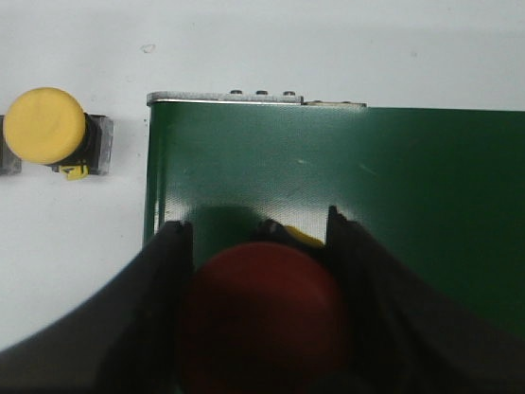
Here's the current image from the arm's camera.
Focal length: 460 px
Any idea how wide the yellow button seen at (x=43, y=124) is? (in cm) ~3.8 cm
